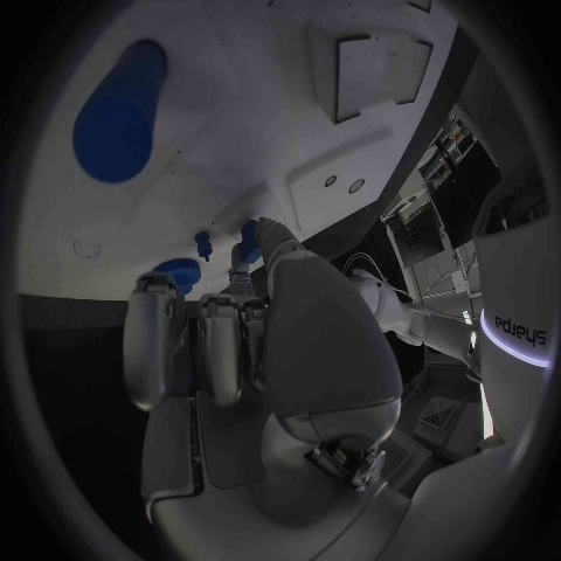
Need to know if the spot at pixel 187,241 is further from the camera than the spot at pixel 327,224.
no
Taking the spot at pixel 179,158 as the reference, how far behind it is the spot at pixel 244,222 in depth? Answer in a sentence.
Relative to the camera, the spot at pixel 244,222 is deeper than the spot at pixel 179,158 by 7.4 cm.
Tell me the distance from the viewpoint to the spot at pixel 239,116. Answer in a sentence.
The camera sees the spot at pixel 239,116 at a depth of 6.3 cm.
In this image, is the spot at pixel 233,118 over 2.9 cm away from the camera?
yes
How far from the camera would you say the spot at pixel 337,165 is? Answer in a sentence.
The spot at pixel 337,165 is at a depth of 12.0 cm.
